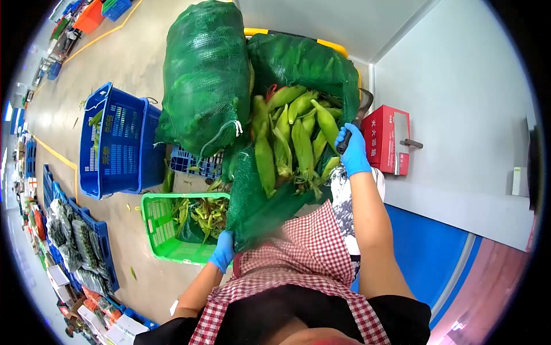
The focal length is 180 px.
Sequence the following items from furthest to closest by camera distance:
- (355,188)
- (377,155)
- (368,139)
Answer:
(368,139) → (377,155) → (355,188)

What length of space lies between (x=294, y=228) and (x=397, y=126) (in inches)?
28.86

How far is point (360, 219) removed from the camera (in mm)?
337

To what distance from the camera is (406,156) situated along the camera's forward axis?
0.724 m

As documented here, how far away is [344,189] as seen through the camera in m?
0.451

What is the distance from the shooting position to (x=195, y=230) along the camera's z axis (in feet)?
3.725

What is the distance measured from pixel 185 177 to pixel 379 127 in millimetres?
1405

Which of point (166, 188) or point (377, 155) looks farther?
point (166, 188)

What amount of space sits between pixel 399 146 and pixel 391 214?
13.37 inches

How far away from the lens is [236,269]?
491 millimetres

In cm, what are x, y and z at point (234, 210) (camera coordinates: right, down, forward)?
(-11.4, 12.0, 52.5)

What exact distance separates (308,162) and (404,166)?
21.32 inches

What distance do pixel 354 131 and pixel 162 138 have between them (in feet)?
3.548

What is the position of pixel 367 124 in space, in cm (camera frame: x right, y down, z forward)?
(59.0, -28.6, 94.8)

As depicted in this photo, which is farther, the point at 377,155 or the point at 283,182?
the point at 377,155

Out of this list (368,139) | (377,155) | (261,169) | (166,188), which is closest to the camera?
(261,169)

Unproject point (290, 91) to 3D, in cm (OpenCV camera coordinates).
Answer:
(8.3, -36.1, 74.8)

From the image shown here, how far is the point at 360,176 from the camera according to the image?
0.355 meters

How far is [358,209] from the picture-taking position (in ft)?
1.136

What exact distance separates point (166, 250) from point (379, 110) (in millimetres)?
1642

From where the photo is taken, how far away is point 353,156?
0.368 meters

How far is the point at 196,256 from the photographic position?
42.07 inches
